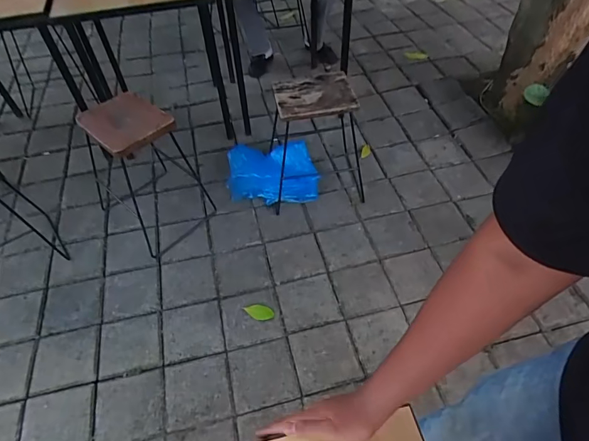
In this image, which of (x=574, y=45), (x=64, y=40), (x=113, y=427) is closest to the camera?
(x=113, y=427)

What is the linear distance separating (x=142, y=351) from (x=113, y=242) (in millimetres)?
555

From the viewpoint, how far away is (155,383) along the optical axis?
1.350 meters

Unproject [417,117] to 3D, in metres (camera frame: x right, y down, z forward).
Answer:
(0.663, -0.556, 2.209)

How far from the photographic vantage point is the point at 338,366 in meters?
1.362

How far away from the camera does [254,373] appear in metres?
1.362

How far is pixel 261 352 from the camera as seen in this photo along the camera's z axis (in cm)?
142.1

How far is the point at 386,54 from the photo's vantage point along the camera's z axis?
8.650 feet

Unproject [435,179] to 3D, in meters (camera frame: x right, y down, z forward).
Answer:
(0.664, -0.194, 1.929)

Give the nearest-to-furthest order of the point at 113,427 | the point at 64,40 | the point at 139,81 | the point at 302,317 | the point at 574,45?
the point at 113,427
the point at 302,317
the point at 574,45
the point at 64,40
the point at 139,81

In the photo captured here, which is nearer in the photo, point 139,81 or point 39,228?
point 39,228

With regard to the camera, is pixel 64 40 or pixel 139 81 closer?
pixel 64 40

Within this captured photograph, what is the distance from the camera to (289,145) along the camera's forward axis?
6.496 ft

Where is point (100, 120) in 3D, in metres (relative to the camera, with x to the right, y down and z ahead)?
(-0.676, -0.349, 1.430)

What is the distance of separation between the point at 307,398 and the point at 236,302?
0.440m

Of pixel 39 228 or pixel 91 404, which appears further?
pixel 39 228

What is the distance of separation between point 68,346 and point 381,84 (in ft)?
6.723

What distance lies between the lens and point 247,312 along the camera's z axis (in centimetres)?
150.9

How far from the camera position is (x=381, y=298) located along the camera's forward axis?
1529 millimetres

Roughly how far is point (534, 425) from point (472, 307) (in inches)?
10.09

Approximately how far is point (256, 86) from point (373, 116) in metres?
0.720

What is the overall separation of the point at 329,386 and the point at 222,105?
165.2cm

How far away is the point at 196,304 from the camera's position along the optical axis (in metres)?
1.559
